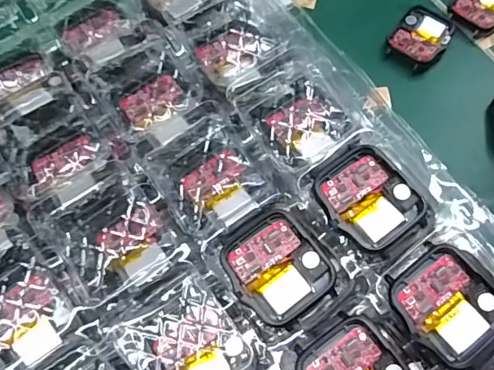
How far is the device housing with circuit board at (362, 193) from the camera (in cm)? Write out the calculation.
Opposite edges: (333, 161), (404, 236)
Actual span ≈ 4.5 cm
Span in the image = √((404 - 333)² + (236 - 161)²) = 103 px
Focal length ≈ 460 px
Distance from the camera = focal length × actual span / span in the image = 460 × 4.5 / 103 = 20.1 cm
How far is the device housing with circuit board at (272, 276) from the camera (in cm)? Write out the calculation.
Opposite edges: (247, 231), (308, 309)
Actual span ≈ 4.2 cm
Span in the image = √((308 - 247)² + (309 - 231)²) = 99 px
Distance from the camera = focal length × actual span / span in the image = 460 × 4.2 / 99 = 19.5 cm
